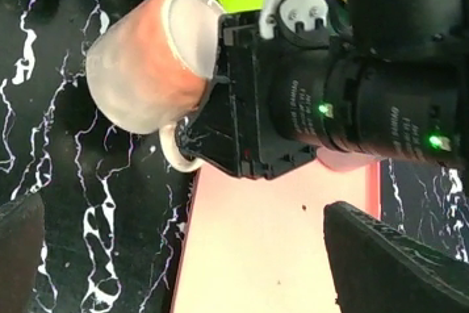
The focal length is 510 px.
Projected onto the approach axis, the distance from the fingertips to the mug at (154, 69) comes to 0.17 metres.
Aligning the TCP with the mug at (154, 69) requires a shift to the left.
